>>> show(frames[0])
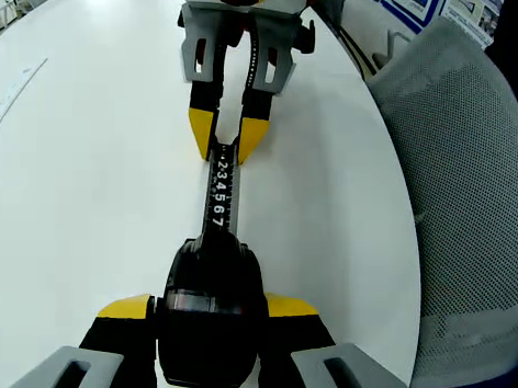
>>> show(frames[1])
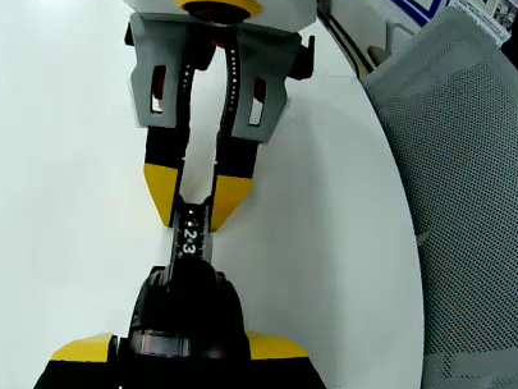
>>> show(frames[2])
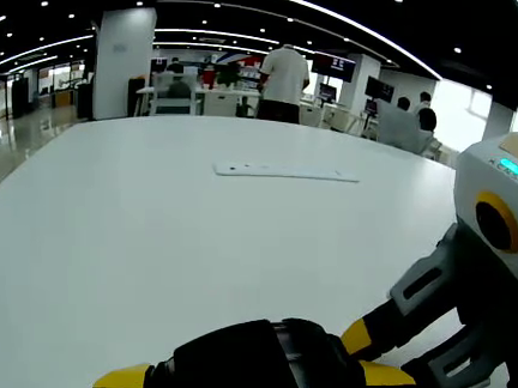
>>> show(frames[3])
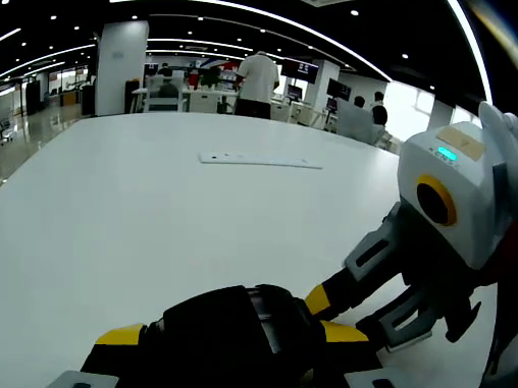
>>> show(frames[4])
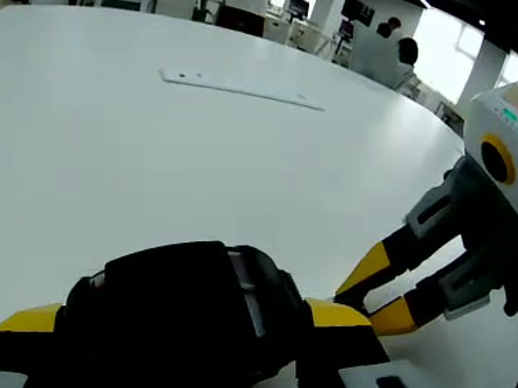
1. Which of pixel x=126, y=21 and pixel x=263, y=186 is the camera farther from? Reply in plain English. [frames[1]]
Between pixel x=126, y=21 and pixel x=263, y=186, the greater distance from the camera belongs to pixel x=126, y=21.
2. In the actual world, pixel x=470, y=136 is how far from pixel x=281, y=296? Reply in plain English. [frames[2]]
A straight line from pixel x=470, y=136 to pixel x=281, y=296 would be 243.5 inches long.
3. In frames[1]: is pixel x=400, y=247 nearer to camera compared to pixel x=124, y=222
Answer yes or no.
No.
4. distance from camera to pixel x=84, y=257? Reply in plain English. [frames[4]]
The camera sees pixel x=84, y=257 at a depth of 5.6 inches.
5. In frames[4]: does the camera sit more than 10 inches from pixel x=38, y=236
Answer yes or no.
No.
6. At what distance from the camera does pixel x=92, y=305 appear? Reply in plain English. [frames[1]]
The camera is separated from pixel x=92, y=305 by 5.5 inches.
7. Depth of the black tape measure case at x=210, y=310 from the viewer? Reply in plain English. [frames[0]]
The depth of the black tape measure case at x=210, y=310 is 3.0 inches.
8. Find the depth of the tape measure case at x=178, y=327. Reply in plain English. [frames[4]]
Measured from the camera, the tape measure case at x=178, y=327 is 2.7 inches away.
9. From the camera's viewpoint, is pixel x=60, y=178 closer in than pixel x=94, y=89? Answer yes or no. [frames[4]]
Yes.
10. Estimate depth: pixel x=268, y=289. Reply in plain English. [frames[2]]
Measured from the camera, pixel x=268, y=289 is 7.7 inches away.
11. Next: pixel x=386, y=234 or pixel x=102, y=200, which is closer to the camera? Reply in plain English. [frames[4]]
Looking at pixel x=386, y=234 and pixel x=102, y=200, the camera sits closer to pixel x=102, y=200.
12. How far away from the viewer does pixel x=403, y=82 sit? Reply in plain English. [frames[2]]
The distance between the lens and pixel x=403, y=82 is 219.1 inches.
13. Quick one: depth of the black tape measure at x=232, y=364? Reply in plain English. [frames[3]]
The camera sees the black tape measure at x=232, y=364 at a depth of 2.2 inches.
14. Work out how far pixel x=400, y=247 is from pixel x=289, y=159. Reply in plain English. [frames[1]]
Taking depth into account, pixel x=400, y=247 and pixel x=289, y=159 are 5.1 inches apart.
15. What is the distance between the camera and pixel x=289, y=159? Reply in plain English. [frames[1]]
Pixel x=289, y=159 has a depth from the camera of 9.1 inches.
